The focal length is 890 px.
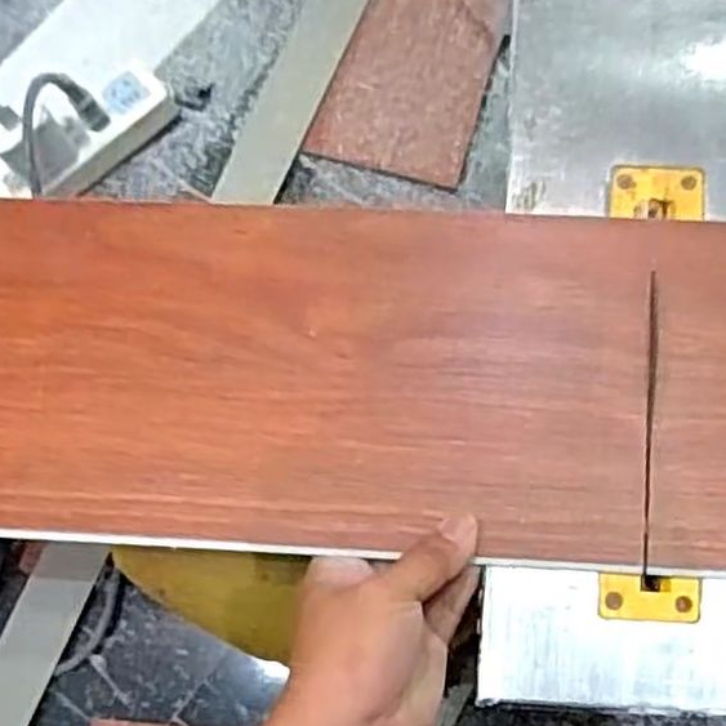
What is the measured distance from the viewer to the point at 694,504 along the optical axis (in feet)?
1.358

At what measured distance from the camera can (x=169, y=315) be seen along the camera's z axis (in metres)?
0.504

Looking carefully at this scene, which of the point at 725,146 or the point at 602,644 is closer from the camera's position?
the point at 602,644

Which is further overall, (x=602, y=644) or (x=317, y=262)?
(x=317, y=262)

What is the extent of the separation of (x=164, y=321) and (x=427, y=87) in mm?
464

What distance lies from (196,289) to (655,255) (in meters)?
0.244

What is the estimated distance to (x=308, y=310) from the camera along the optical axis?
0.488 m

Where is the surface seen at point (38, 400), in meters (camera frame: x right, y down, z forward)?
(-0.167, 0.024, 0.503)

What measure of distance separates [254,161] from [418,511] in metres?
0.521

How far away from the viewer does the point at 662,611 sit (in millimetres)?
405

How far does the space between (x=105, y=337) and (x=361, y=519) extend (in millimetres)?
173

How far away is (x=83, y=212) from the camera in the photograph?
545mm

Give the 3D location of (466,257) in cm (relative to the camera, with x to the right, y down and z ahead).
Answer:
(5.7, -5.3, 48.5)

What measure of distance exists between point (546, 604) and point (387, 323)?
0.544ft

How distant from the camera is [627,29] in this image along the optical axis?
1.705 feet

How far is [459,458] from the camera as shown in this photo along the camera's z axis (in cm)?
44.3

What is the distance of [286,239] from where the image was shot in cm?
50.8

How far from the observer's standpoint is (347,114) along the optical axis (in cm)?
87.8

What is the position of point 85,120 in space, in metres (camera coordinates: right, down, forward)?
(-0.234, -0.202, 0.875)

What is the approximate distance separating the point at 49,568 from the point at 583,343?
0.506 m
